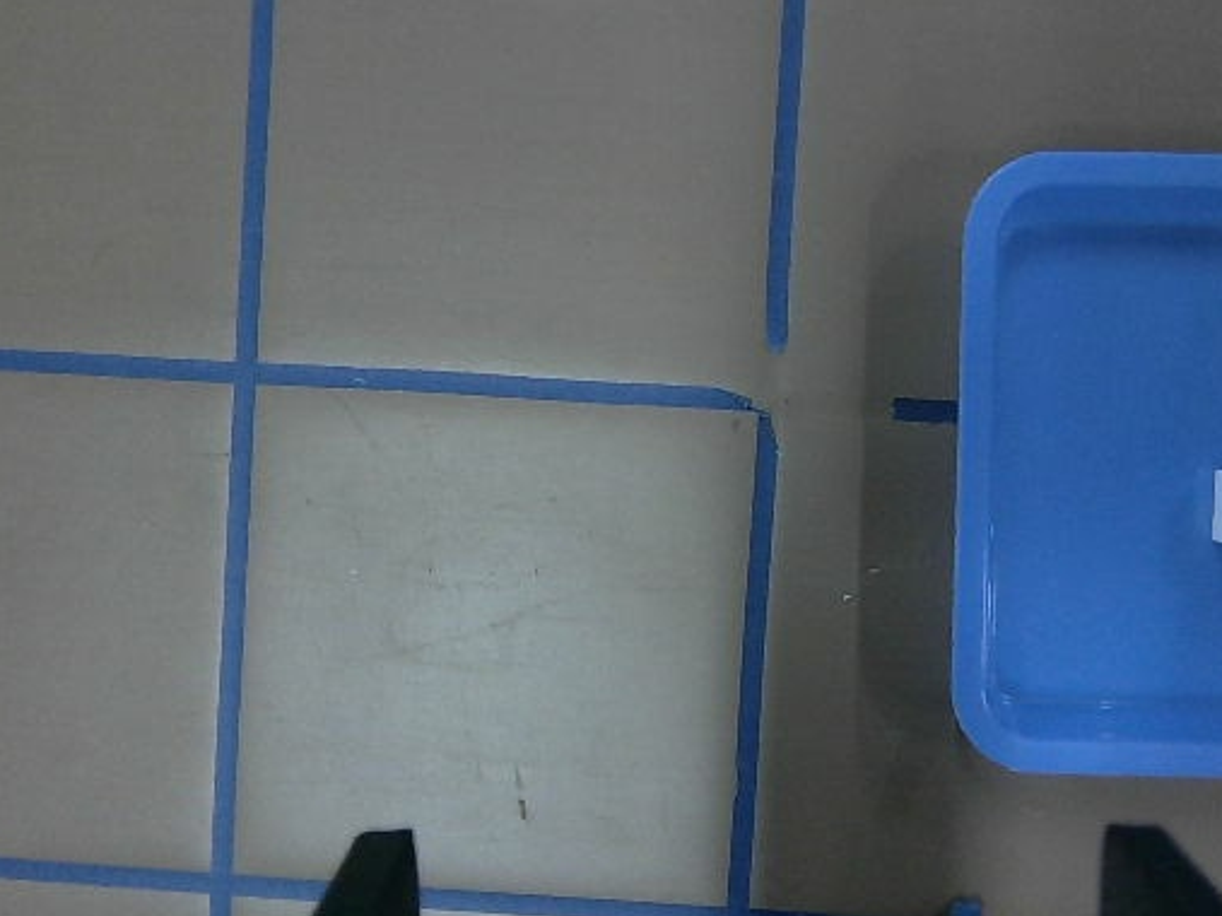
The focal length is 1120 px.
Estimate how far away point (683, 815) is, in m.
0.519
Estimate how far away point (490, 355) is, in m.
0.515
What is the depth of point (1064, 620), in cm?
51.1
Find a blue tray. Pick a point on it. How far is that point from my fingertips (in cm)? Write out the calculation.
Where the fingertips would meet: at (765, 839), depth ≈ 16.0 cm
Blue tray: at (1179, 319), depth ≈ 50.5 cm
Forward = object depth - fingertip depth = 50.5 - 16.0 = 34.5 cm
Right of the fingertips ≈ 21.4 cm
Down from the fingertips ≈ -11.1 cm
Distance = √(forward² + right² + down²) = √(34.5² + 21.4² + (-11.1)²) = 42.1 cm
